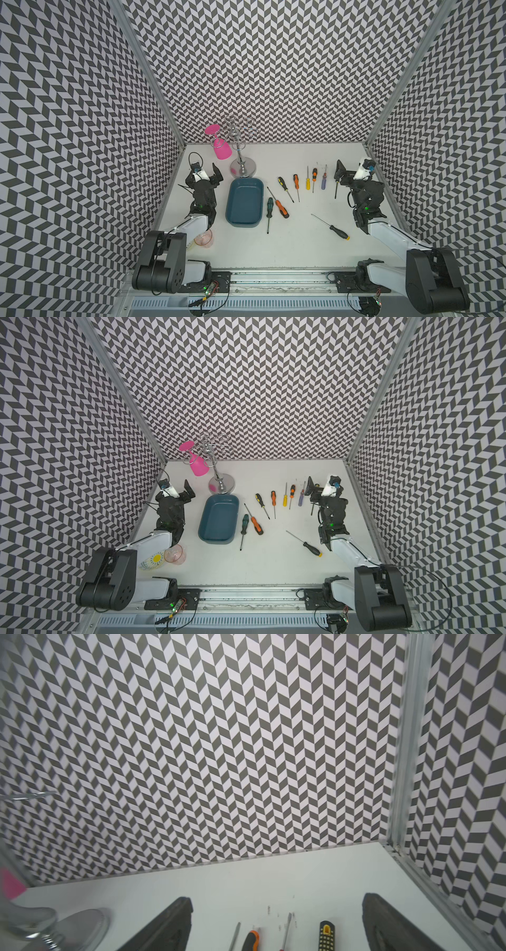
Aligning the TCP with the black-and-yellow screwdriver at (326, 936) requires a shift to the right.
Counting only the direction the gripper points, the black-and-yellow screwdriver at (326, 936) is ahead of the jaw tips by 9.6 centimetres.
